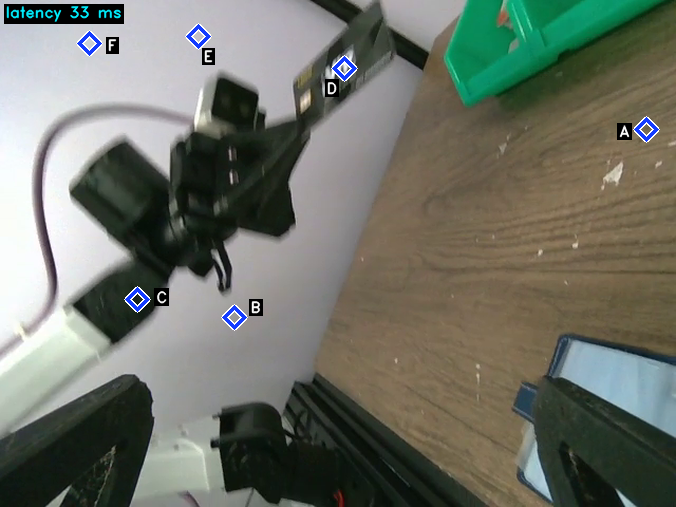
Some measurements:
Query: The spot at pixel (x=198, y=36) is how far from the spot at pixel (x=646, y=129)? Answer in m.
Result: About 0.728 m, straight-line.
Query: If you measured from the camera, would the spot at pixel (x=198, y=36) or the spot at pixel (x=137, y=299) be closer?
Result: Pretty sure it's the spot at pixel (x=137, y=299).
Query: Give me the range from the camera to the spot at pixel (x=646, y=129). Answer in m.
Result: The spot at pixel (x=646, y=129) sits about 0.295 m away.
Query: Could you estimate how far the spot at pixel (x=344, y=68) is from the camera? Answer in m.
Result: Depth: 0.255 m.
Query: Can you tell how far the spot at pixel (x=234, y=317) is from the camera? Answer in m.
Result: It's 0.751 m away.
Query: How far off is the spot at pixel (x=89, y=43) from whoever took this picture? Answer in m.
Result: Its depth is about 0.686 m.
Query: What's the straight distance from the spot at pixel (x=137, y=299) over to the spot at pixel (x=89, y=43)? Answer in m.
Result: 0.566 m
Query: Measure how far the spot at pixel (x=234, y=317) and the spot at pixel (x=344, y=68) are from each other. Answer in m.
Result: Close to 0.579 m.
